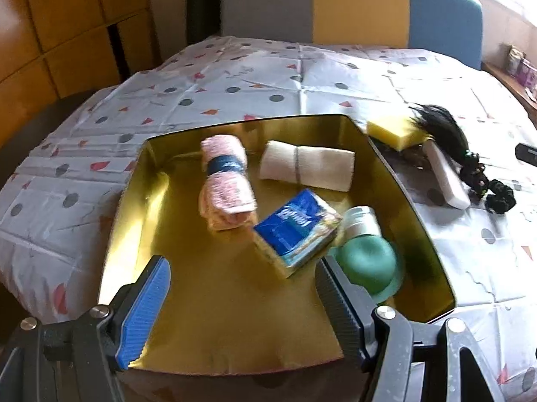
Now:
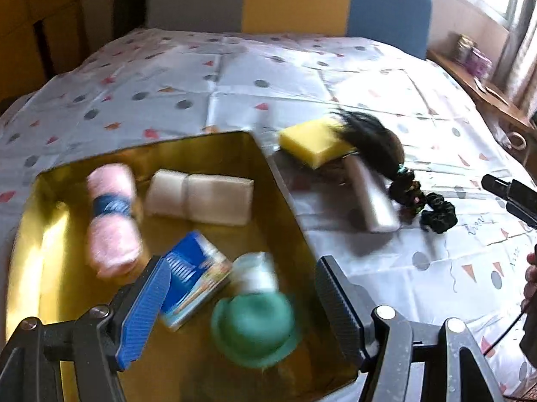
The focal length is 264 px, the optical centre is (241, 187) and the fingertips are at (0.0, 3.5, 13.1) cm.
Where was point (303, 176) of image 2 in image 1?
[389, 158]
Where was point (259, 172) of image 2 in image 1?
[358, 147]
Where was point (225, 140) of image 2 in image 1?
[325, 121]
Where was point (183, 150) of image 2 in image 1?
[287, 129]
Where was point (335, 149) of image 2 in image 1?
[414, 135]
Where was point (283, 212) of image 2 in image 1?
[381, 179]
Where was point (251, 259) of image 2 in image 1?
[360, 211]
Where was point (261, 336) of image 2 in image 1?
[374, 274]
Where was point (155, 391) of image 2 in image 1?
[263, 333]
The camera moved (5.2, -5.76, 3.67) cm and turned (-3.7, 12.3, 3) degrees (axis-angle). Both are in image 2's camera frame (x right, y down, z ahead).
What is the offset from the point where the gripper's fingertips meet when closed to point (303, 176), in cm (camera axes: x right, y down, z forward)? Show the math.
Match in image 1: (389, 158)
Lens distortion: too large to triangulate
Depth by eye ≈ 32.7 cm
Right of the camera ≈ 7.8 cm
Down from the camera ≈ -1.5 cm
From the fingertips = (right, down, depth) - fingertips = (7.8, -1.5, 32.7) - (0.0, 3.5, 13.1) = (7.8, -5.0, 19.6) cm
Between the fingers? no
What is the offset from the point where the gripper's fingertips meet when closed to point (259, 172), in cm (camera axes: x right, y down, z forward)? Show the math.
Match in image 1: (358, 147)
Lens distortion: too large to triangulate
Depth by eye ≈ 28.6 cm
Right of the camera = (x - centre x) × depth / focal length = (259 - 241) × 28.6 / 264 = 2.0 cm
Down from the camera = (y - centre y) × depth / focal length = (172 - 187) × 28.6 / 264 = -1.6 cm
From the fingertips = (right, down, depth) - fingertips = (2.0, -1.6, 28.6) - (0.0, 3.5, 13.1) = (2.0, -5.1, 15.5) cm
Between the fingers? no
